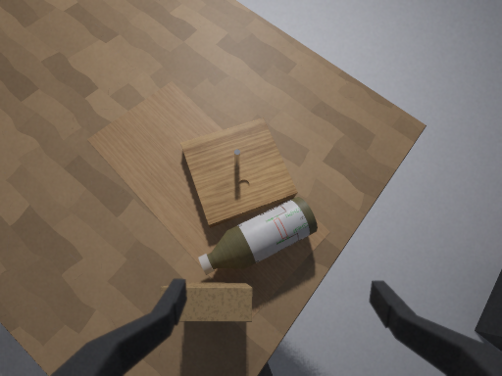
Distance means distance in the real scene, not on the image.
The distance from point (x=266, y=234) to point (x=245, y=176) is 120 mm.
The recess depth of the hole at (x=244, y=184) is 4 mm.
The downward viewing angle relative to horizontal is 71°.
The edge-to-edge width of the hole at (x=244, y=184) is 20 mm.
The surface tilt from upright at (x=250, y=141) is 90°.
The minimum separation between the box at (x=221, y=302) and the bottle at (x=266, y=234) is 12 mm.
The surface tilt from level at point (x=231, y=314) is 0°.
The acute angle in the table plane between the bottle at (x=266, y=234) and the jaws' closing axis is 27°.
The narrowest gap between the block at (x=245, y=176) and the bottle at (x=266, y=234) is 10 mm.
